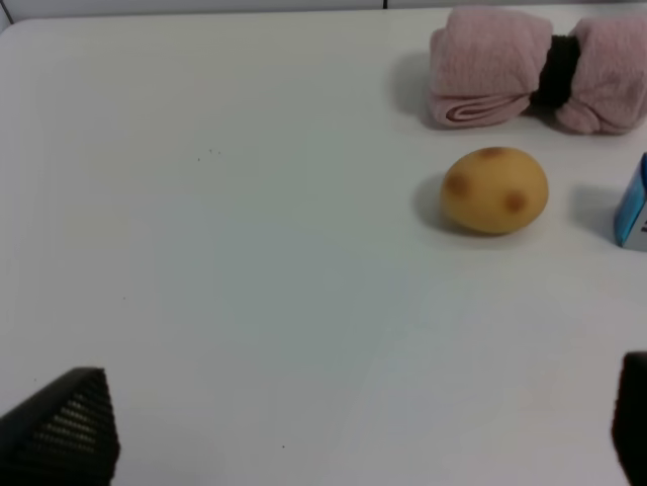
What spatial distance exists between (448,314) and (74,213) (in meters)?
0.300

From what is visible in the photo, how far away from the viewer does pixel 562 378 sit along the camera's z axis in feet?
1.285

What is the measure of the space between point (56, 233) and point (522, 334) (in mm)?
351

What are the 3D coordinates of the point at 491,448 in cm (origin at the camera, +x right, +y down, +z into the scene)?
(9.6, 11.9, 36.5)

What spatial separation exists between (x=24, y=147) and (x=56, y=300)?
0.174 m

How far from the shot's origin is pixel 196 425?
37.7 cm

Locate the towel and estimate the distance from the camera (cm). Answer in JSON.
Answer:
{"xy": [535, 68], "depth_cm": 48.7}

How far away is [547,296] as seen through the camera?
430 millimetres

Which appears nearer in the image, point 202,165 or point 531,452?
point 531,452

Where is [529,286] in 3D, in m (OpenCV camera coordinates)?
(0.142, 0.028, 0.436)

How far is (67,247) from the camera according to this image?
1.530 ft

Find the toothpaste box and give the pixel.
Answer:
(633,207)

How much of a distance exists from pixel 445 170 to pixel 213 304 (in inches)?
8.65

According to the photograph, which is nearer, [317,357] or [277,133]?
[317,357]

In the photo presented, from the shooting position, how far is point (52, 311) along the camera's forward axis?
431mm

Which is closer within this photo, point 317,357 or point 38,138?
point 317,357

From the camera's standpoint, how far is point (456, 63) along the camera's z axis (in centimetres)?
49.1

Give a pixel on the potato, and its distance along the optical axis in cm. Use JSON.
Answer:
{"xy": [494, 190], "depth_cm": 43.1}

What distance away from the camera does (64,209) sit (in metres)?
0.490

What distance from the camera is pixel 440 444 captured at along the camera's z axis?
36.7 centimetres
